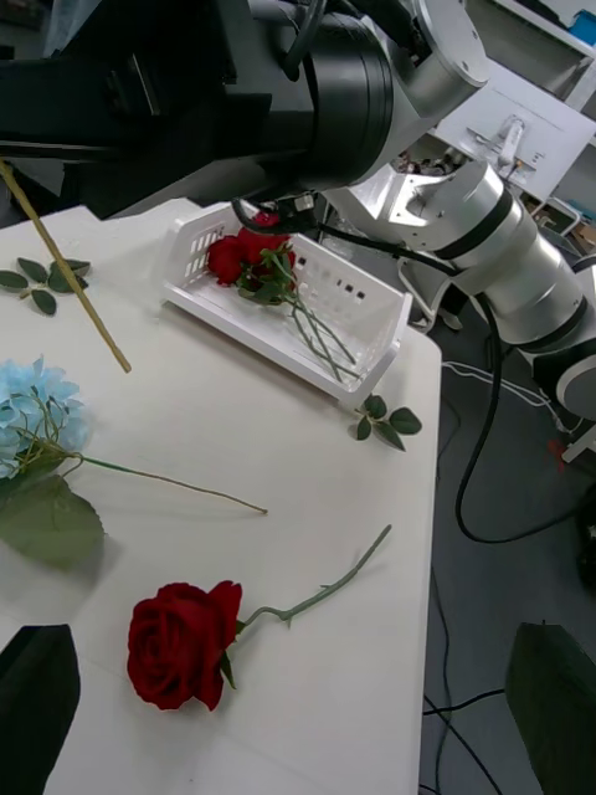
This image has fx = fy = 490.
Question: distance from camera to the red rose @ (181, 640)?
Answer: Looks like 13.2 inches.

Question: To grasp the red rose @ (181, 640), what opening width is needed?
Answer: Probably around 2.8 inches.

